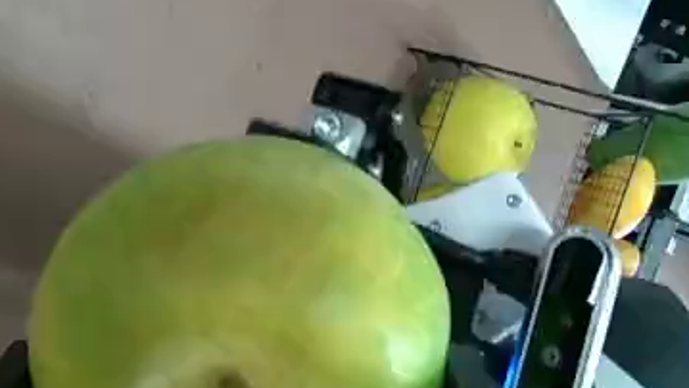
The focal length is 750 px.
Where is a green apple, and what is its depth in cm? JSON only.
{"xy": [240, 350], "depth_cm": 11.4}
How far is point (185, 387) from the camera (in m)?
0.114
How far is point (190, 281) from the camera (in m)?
0.116
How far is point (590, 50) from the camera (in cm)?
112.3
